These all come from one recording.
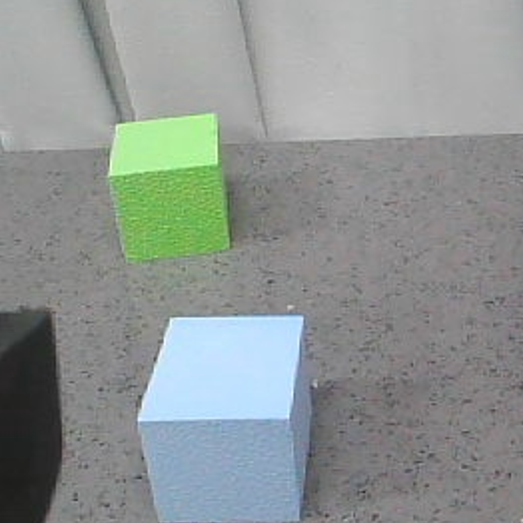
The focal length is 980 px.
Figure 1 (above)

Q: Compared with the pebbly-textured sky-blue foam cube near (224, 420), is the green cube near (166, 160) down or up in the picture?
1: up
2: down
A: 1: up
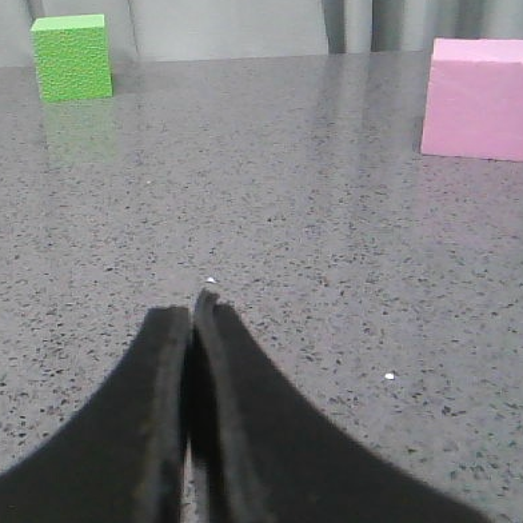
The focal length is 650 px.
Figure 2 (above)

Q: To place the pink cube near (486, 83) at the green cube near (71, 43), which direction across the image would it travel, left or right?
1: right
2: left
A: 2: left
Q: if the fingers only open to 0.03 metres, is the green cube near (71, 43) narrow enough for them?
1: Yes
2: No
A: 2: No
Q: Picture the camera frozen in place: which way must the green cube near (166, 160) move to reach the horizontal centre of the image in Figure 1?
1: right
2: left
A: 1: right
